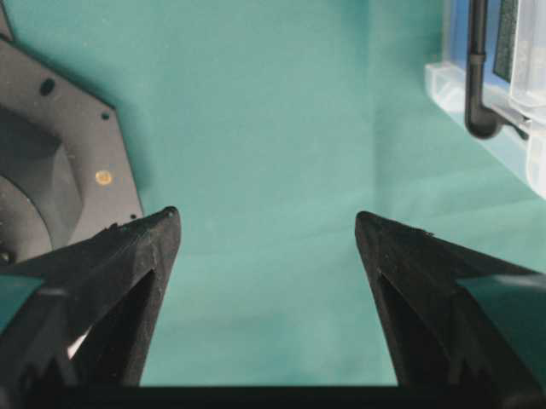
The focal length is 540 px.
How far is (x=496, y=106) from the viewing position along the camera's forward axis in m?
0.311

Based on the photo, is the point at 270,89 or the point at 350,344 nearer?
the point at 270,89

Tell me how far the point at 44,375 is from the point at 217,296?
0.403 m

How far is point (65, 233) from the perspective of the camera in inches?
15.94

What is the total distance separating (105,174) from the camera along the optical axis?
1.304ft

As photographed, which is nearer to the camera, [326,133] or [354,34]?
[354,34]

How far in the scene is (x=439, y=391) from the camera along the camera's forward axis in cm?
9.6

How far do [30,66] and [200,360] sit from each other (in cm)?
30.6

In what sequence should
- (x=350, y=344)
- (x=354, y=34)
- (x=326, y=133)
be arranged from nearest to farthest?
1. (x=354, y=34)
2. (x=326, y=133)
3. (x=350, y=344)

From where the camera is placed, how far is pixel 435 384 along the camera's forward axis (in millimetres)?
122

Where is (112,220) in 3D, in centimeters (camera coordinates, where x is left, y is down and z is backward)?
(12.0, 2.3, -41.2)

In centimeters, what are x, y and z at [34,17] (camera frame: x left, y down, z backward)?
(15.7, -11.4, -36.3)

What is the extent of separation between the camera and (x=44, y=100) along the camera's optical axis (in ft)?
1.210

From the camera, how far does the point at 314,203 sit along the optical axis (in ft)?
1.494

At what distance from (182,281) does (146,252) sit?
35.0 cm

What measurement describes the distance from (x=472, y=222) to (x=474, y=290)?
41.0 cm

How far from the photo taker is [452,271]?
108mm

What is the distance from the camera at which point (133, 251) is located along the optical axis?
125 mm

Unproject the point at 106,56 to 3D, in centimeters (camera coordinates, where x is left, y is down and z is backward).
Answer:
(11.5, -9.2, -38.1)

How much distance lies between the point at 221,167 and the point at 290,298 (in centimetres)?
14.6

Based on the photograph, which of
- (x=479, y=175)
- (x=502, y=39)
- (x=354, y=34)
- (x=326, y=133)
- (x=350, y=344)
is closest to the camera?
(x=502, y=39)

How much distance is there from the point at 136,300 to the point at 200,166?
0.293 m

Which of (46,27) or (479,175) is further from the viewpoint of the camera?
(479,175)
